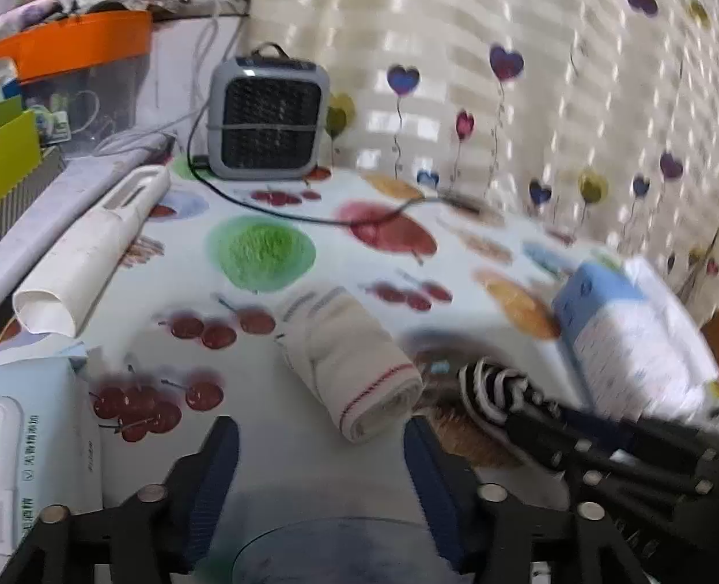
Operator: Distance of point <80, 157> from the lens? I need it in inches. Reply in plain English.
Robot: It's 14.3 inches away.
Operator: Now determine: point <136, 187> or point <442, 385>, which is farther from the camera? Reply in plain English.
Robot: Point <136, 187> lies farther out.
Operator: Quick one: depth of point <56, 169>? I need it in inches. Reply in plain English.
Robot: Roughly 12.4 inches.
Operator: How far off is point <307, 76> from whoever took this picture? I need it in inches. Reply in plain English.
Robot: 11.6 inches or so.
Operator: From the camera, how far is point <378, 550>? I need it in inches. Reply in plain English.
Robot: 4.8 inches or so.
